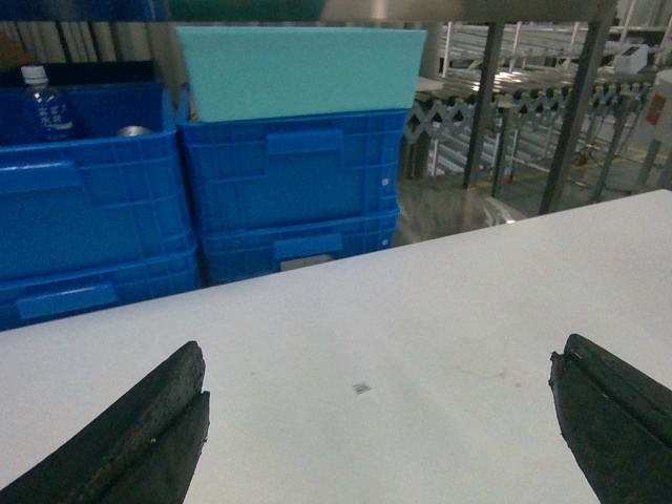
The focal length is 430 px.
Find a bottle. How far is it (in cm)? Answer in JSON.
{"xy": [41, 99], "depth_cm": 68.7}
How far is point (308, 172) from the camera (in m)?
0.60
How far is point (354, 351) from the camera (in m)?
0.47
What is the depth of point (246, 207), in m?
0.59
